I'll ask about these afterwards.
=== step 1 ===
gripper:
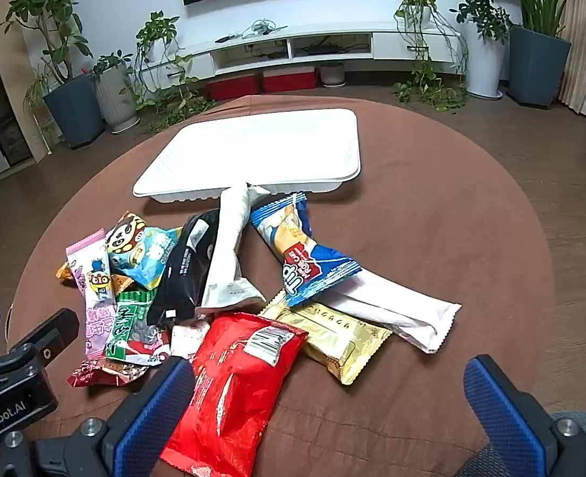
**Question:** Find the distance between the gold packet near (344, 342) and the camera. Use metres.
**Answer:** 0.209 m

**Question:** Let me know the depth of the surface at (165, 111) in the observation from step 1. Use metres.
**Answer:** 2.052 m

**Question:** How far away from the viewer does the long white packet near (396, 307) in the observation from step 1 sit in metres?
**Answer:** 0.216 m

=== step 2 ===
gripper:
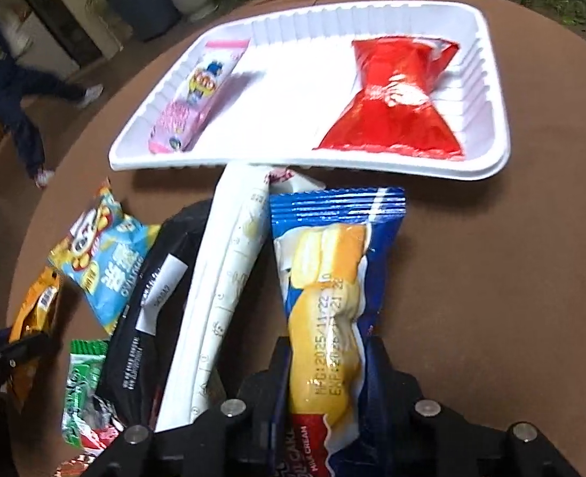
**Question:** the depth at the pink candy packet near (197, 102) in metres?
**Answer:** 0.251 m

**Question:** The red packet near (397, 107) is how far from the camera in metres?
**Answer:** 0.161 m

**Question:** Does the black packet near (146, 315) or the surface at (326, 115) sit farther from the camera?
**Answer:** the surface at (326, 115)

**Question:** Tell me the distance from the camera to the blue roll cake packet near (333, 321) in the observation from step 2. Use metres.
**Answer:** 0.101 m

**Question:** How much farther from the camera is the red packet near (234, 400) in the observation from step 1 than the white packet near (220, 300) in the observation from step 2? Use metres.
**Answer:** 0.038 m

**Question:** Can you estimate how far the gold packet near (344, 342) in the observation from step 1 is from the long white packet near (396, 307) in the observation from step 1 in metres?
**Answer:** 0.045 m

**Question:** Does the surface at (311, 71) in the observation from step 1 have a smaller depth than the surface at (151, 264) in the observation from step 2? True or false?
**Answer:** false

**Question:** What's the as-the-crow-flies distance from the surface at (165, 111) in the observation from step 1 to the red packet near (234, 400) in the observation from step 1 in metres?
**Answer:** 2.295 m

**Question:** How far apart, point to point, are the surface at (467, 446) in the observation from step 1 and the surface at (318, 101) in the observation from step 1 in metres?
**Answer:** 0.584 m

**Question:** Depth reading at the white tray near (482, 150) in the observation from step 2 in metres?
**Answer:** 0.138 m

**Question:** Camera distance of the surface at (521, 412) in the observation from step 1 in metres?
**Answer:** 0.059 m

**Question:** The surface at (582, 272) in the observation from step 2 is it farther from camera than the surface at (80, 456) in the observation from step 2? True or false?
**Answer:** false

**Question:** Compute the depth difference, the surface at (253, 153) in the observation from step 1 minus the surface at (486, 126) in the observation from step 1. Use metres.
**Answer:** -1.074 m

